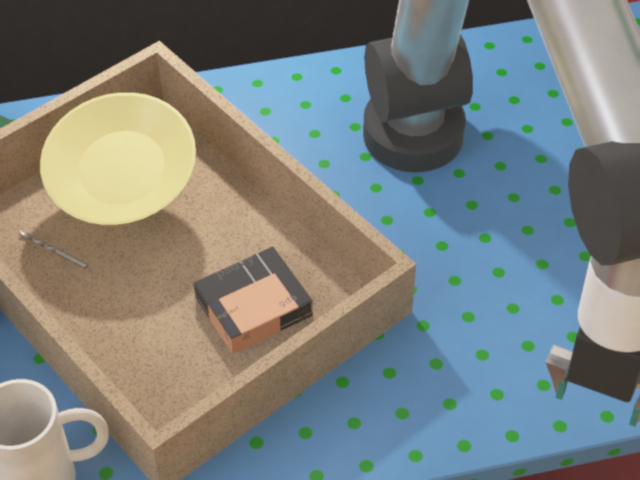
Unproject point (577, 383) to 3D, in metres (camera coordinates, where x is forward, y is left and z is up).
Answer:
(1.014, -0.197, -0.110)

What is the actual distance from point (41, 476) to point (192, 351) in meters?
0.204

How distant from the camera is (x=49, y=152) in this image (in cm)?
131.3

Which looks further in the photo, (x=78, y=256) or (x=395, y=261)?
(x=78, y=256)

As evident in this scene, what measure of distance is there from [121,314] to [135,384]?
8.3 cm

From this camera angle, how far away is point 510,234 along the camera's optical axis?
1.343 metres

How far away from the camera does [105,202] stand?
1301 mm

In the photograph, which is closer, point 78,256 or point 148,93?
point 78,256

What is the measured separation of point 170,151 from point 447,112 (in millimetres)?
299

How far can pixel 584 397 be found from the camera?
1220 millimetres

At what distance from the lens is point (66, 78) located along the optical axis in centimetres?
166.8

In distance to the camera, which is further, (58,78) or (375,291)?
(58,78)

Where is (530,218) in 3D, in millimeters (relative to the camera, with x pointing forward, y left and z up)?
(1356, -215, 22)

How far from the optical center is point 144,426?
111.5cm

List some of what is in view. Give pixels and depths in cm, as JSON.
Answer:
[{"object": "box", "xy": [253, 299], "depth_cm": 125.6}, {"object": "mug", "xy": [48, 449], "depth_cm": 108.9}]

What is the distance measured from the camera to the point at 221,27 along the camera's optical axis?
1.661m

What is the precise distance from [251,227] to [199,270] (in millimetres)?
74

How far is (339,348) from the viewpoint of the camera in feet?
4.011
